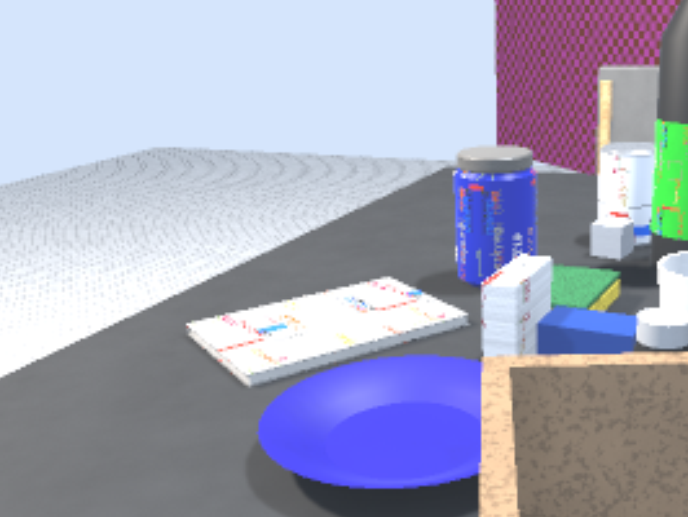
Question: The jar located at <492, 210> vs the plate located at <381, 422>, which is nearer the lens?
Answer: the plate

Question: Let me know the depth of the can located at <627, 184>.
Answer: about 93.3 centimetres

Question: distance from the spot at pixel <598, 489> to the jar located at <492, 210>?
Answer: about 46.0 centimetres

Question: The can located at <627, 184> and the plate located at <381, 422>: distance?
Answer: about 49.4 centimetres

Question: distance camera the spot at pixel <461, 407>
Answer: about 59.4 centimetres

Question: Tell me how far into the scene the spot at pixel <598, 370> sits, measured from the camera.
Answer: about 37.2 centimetres

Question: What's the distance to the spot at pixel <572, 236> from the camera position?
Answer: about 101.4 centimetres

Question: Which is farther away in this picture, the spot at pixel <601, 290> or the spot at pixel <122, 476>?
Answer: the spot at pixel <601, 290>

